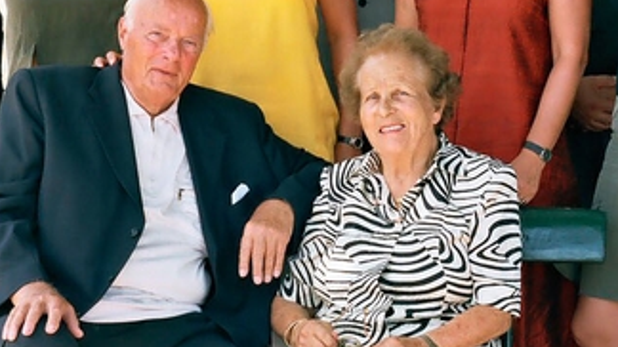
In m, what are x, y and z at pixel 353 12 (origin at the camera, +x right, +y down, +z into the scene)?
(0.13, -0.48, 4.79)

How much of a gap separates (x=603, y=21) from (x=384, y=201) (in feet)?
3.87

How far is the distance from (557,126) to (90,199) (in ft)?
4.38

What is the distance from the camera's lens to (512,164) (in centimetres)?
463

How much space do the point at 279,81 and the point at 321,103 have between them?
0.49 feet

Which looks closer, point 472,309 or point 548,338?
point 472,309

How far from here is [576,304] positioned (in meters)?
4.80

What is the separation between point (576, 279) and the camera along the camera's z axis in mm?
4825

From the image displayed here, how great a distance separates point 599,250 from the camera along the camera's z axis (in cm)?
452

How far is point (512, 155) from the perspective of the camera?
4716 mm

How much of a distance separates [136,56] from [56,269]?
62 cm

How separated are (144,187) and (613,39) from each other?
1595 millimetres

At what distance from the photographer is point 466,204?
14.0 feet

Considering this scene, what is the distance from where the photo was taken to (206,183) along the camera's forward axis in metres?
4.46

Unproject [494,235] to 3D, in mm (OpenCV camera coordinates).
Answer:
(487, 162, 4245)

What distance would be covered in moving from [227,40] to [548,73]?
95cm

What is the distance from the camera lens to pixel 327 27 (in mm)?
4833

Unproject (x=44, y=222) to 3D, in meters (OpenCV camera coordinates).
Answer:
(-0.72, 0.13, 4.38)

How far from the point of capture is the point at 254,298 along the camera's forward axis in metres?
4.46
